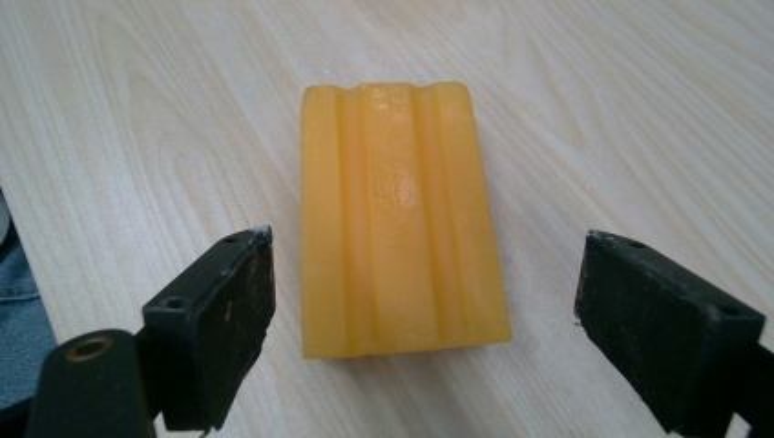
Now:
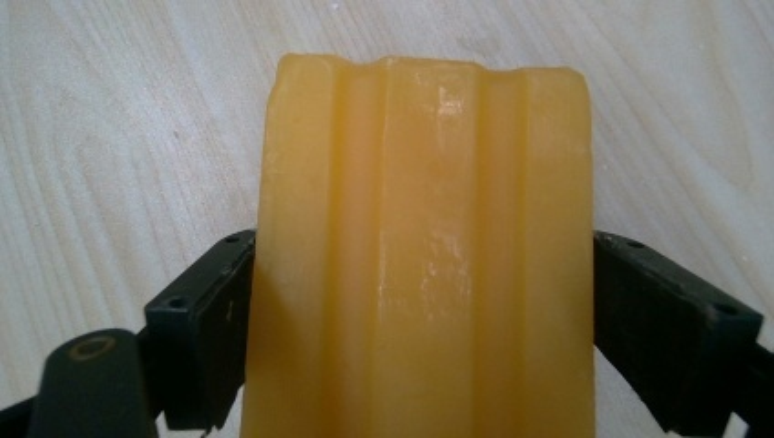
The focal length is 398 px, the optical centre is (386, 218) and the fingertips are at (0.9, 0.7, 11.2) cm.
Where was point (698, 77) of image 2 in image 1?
[542, 92]
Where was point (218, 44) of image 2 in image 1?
[257, 96]
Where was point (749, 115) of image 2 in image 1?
[575, 109]
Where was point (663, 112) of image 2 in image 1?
[526, 111]
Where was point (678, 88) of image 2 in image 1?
[532, 98]
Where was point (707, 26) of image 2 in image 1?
[542, 66]
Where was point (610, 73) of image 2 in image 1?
[491, 93]
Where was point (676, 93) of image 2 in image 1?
[532, 101]
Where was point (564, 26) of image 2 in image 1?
[462, 71]
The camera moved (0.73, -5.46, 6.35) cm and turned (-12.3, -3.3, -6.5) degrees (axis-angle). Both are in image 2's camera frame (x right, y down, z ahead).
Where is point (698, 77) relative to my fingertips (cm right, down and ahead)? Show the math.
Match in image 1: (542, 92)
Lens distortion: small
Corrected for the turn = (542, 92) rotated by (12.3, 3.3, 6.5) degrees = (606, 8)
Disparity in x = 606 − 698 = -92 px
Pixels from centre = 606 − 386 = 220 px
Depth = (focal length × move right − pixels from centre × move ahead) ÷ disparity = (398 × 0.73 − 220 × 6.35) ÷ (-92) = (290.54 − 1397) ÷ (-92) = -1106.46 ÷ (-92) = 12.0 cm
Right of the camera = (x − centre x) × depth ÷ focal length = (698 − 386) × 12.0 ÷ 398 = 9.4 cm
Down from the camera = (y − centre y) × depth ÷ focal length = (77 − 218) × 12.0 ÷ 398 = -4.3 cm
From the fingertips = (right, down, depth) − fingertips = (9.4, -4.3, 12.0) − (0.9, 0.7, 11.2) = (8.5, -5.0, 0.8) cm
Between the fingers? no
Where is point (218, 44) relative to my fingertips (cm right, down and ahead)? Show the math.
Match in image 1: (257, 96)
Lens distortion: small
Corrected for the turn = (257, 96) rotated by (12.3, 3.3, 6.5) degrees = (291, -17)
Disparity in x = 291 − 218 = 73 px
Pixels from centre = 291 − 386 = -95 px
Depth = (focal length × move right − pixels from centre × move ahead) ÷ disparity = (398 × 0.73 − (-95) × 6.35) ÷ 73 = (290.54 − (-603.25)) ÷ 73 = 893.79 ÷ 73 = 12.2 cm
Right of the camera = (x − centre x) × depth ÷ focal length = (218 − 386) × 12.2 ÷ 398 = -5.1 cm
Down from the camera = (y − centre y) × depth ÷ focal length = (44 − 218) × 12.2 ÷ 398 = -5.3 cm
From the fingertips = (right, down, depth) − fingertips = (-5.1, -5.3, 12.2) − (0.9, 0.7, 11.2) = (-6.0, -6.0, 1.0) cm
Between the fingers? no
